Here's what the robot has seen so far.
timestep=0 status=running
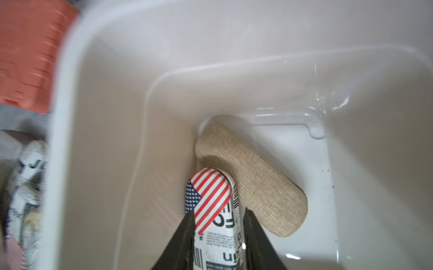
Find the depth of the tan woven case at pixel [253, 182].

Close to 183 mm.

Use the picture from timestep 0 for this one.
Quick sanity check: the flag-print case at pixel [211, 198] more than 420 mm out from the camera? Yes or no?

No

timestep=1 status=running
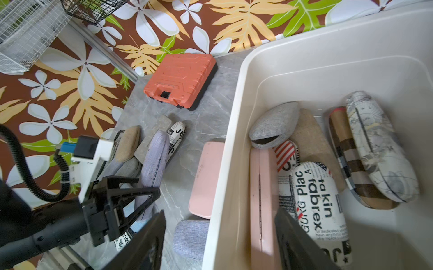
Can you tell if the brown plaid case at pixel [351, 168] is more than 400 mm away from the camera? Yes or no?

No

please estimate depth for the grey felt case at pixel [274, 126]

That's 200 mm.

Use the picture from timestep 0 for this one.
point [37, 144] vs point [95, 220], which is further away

The farther one is point [37, 144].

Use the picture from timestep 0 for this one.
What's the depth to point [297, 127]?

About 216 mm from the camera.

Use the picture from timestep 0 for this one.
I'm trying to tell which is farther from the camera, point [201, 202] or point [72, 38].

Point [201, 202] is more distant.

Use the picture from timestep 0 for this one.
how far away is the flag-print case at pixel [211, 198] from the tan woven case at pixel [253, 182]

Straight line: 54 mm.

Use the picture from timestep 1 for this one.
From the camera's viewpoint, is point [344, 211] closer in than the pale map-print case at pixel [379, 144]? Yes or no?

No

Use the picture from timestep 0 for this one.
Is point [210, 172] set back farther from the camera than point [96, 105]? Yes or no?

Yes

